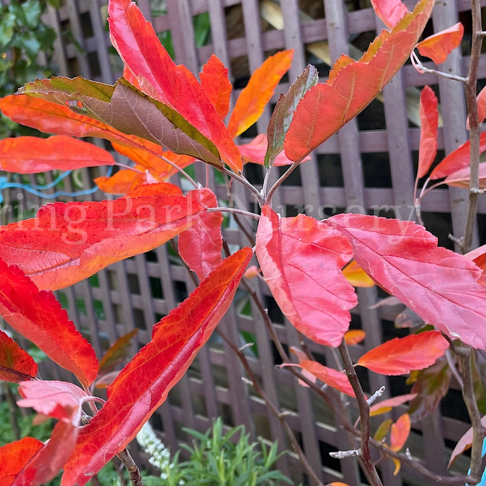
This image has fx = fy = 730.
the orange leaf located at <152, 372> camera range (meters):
0.257
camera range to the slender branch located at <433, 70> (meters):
0.455
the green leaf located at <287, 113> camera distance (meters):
0.308
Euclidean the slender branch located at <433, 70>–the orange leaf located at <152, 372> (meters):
0.299
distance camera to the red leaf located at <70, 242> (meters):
0.280
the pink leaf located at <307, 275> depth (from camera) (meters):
0.254
